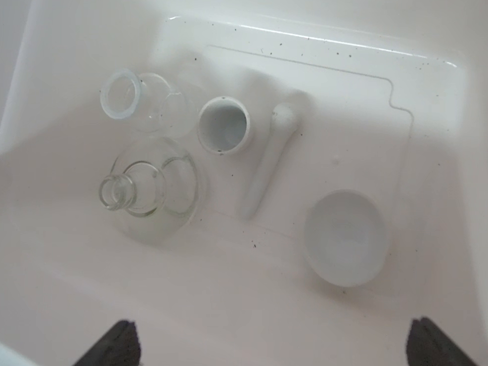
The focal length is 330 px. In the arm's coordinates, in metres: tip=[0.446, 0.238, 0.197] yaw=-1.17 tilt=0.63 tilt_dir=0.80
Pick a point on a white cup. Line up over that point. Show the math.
White cup: at (225, 130)
Going straight down, the gripper lands at: (324, 244)
Gap right in the image ≈ -0.076 m
Gap up in the image ≈ 0.082 m
Image right, in the arm's axes = (cos(yaw), sin(yaw)) = (cos(-1.17), sin(-1.17)) = (0.390, -0.921)
Image up, in the arm's axes = (-sin(yaw), cos(yaw)) = (0.921, 0.390)
Move = gap right × image right + gap up × image up = -0.076 × (0.390, -0.921) + 0.082 × (0.921, 0.390) = (0.046, 0.102) m
Goal = tip + move = (0.446, 0.238) + (0.046, 0.102) = (0.492, 0.340) m
Distance to move = √(0.046² + 0.102²) = 0.112 m
Lined up before moving (within 0.02 m)? 0.112 ≥ 0.02, so no
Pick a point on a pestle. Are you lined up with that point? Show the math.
Pestle: at (285, 121)
Going straight down, the gripper lands at: (324, 244)
Gap right in the image ≈ -0.032 m
Gap up in the image ≈ 0.089 m
Image right, in the arm's axes = (cos(yaw), sin(yaw)) = (cos(-1.17), sin(-1.17)) = (0.390, -0.921)
Image up, in the arm's axes = (-sin(yaw), cos(yaw)) = (0.921, 0.390)
Move = gap right × image right + gap up × image up = -0.032 × (0.390, -0.921) + 0.089 × (0.921, 0.390) = (0.069, 0.064) m
Goal = tip + move = (0.446, 0.238) + (0.069, 0.064) = (0.515, 0.302) m
Distance to move = √(0.069² + 0.064²) = 0.094 m
Lined up (within 0.02 m)? 0.094 ≥ 0.02, so no
